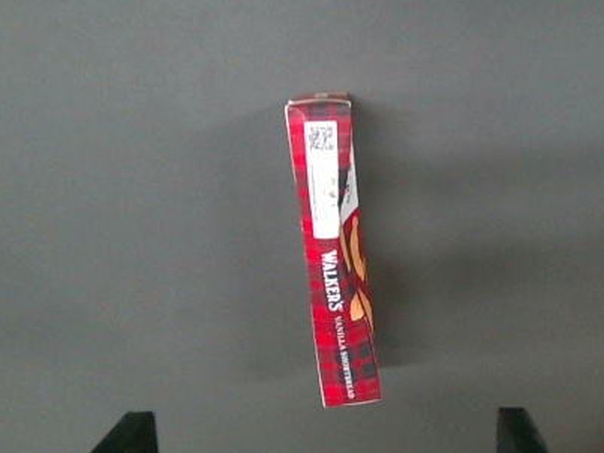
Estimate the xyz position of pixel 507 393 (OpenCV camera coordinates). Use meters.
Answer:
(0.186, 0.151, 0.508)

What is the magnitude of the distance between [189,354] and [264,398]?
7.7cm

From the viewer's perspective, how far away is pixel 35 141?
479mm

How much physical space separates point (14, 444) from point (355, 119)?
42.4 centimetres

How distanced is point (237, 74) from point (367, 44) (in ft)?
0.336

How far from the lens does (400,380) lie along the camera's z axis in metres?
0.512

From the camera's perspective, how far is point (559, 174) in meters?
0.454

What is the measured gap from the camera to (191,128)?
0.467 meters

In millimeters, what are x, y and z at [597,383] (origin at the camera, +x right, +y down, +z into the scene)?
(268, 142, 500)

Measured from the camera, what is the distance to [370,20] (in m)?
0.435

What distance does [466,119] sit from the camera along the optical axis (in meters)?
0.448

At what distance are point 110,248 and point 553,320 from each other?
1.253ft

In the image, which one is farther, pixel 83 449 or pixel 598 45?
pixel 83 449

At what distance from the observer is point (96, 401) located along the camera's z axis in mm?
537

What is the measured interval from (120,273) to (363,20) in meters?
0.285

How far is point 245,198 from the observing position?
0.479 m

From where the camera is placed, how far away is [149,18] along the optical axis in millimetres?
447

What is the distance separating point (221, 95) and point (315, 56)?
7.9 cm

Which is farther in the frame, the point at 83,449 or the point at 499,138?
the point at 83,449

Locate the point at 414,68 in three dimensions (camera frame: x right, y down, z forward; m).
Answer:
(0.087, -0.122, 0.441)

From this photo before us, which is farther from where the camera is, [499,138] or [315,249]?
[499,138]

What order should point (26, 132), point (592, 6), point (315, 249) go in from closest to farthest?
point (315, 249) < point (592, 6) < point (26, 132)

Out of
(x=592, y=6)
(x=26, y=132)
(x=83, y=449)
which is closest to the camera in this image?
(x=592, y=6)
